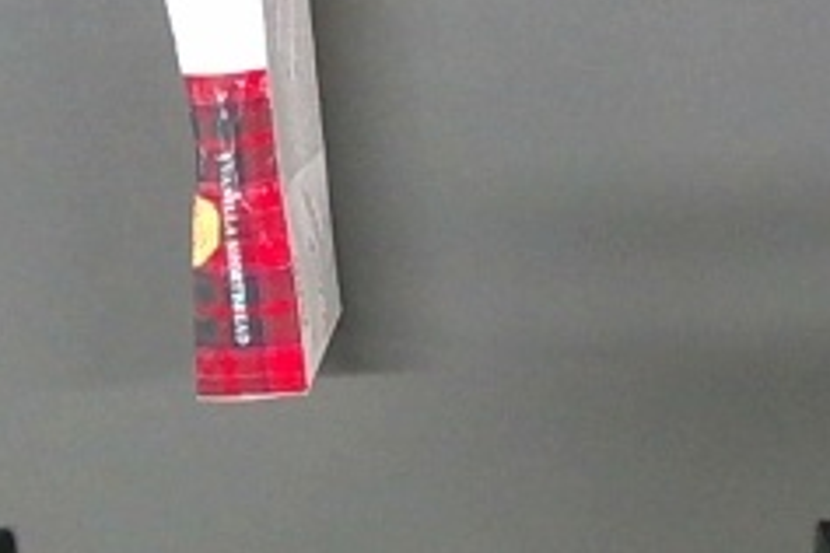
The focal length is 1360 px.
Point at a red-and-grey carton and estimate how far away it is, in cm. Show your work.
Position in the image: (239, 99)
Edge pixels: (191, 103), (316, 89)
Span in pixels = √((316 - 191)² + (103 - 89)²) = 126 px
Physical span ≈ 4.5 cm
Distance = focal length × physical span / span in pixels = 1360 × 4.5 / 126 = 48.6 cm
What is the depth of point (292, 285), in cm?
50.5
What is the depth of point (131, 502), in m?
0.565
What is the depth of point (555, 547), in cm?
57.1
